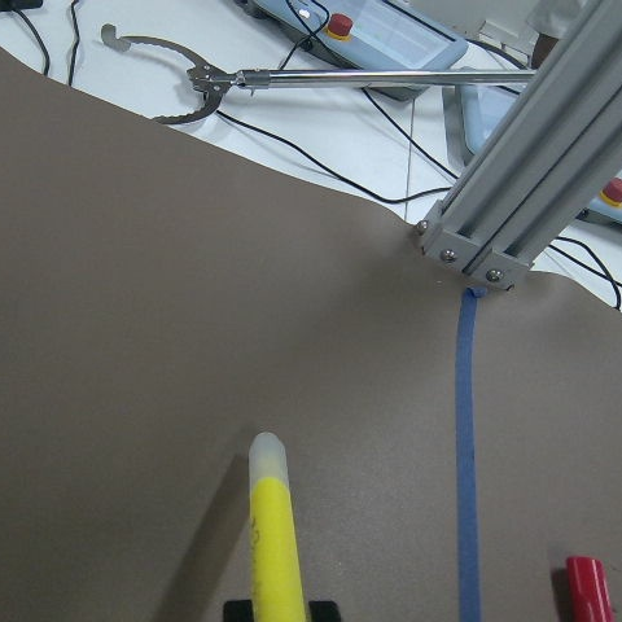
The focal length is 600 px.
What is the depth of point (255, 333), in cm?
30.8
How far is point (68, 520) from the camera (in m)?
0.224
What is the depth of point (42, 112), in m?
0.365
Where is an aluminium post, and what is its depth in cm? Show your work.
Position in the image: (529, 154)
Edges: (512, 107), (608, 180)
Size in the image = sqrt((608 - 512)^2 + (180 - 107)^2) = 121 px
True size ≈ 6.5 cm
Depth = focal length * true size / size in the image = 600 * 6.5 / 121 = 32.2 cm
